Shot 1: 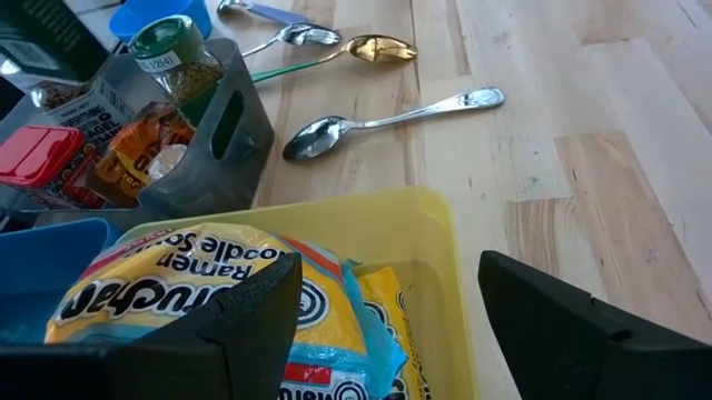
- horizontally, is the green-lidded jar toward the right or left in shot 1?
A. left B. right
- A. left
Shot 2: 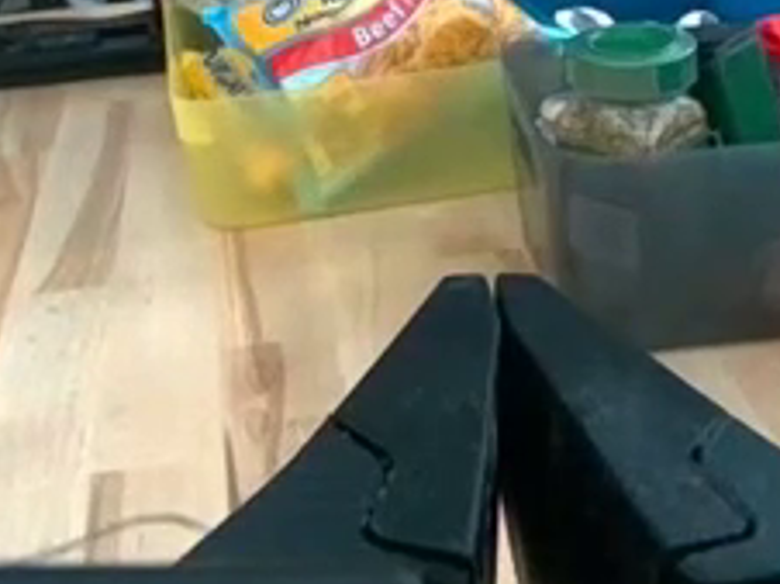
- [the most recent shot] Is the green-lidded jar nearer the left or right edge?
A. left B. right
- B. right
